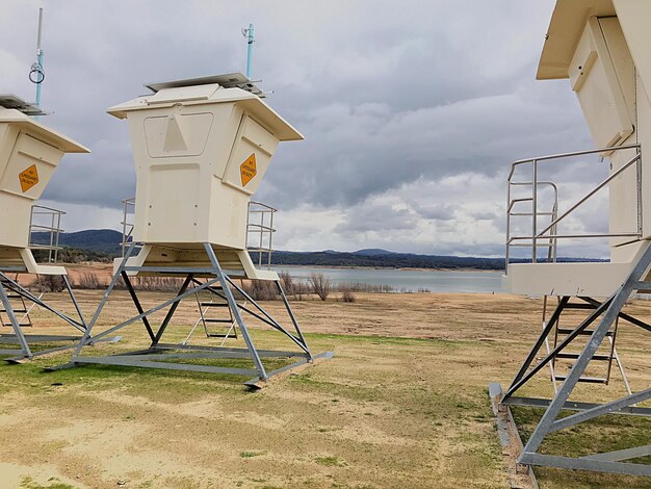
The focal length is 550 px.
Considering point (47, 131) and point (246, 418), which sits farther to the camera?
point (47, 131)

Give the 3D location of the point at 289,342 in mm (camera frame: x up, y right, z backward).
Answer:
(-2313, -845, -12844)

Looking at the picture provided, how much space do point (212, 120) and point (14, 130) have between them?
437 centimetres

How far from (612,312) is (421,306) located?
25.6 m

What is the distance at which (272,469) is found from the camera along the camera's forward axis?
179 inches

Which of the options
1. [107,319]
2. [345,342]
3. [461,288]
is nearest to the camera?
[345,342]

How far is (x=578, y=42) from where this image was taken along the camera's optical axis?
6070mm

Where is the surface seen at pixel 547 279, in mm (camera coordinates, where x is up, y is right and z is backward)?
(-323, 2062, -5066)

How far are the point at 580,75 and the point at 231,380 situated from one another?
6.24m

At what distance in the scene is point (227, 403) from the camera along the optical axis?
22.5 ft

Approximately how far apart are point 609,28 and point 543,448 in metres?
4.20

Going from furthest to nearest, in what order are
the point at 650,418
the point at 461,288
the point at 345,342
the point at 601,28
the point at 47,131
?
the point at 461,288, the point at 345,342, the point at 47,131, the point at 650,418, the point at 601,28

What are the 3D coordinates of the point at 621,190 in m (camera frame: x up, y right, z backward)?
(0.56, 3.10, -5.72)

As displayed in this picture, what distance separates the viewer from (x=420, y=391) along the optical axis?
25.2 ft

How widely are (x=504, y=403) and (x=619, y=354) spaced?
21.4 feet

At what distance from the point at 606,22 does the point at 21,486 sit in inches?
262

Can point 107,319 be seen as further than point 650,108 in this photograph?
Yes

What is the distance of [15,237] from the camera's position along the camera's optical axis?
10680 mm

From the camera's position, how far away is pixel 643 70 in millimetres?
4199

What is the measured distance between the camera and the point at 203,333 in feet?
49.1

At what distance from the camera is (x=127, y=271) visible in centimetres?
899

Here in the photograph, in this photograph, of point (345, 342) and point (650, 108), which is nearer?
point (650, 108)

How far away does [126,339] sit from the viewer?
12852mm
